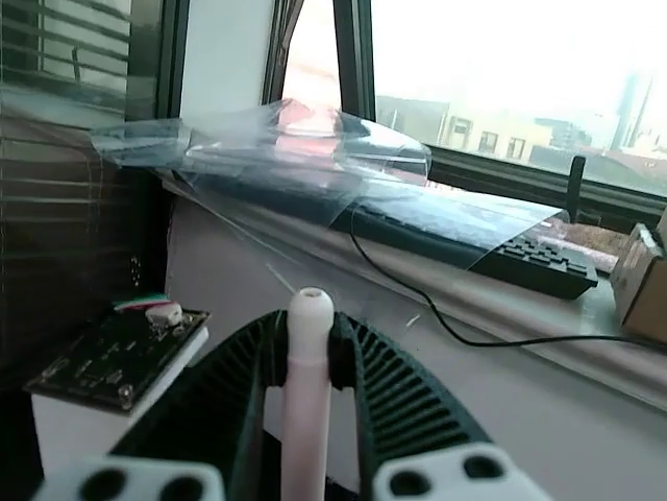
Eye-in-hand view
Prompt: Compare the depth of the spot at pixel x=78, y=70 and the spot at pixel x=500, y=283. Which is farther?
Response: My answer is the spot at pixel x=78, y=70.

Prompt: The spot at pixel x=99, y=182 is how far from the camera?
Response: 24.5 inches from the camera.

Prompt: Any idea how far the spot at pixel x=78, y=70 is from the spot at pixel x=181, y=483?
Response: roughly 24.2 inches

Prompt: farther from camera: the spot at pixel x=446, y=29 or the spot at pixel x=404, y=299?
Response: Looks like the spot at pixel x=446, y=29.

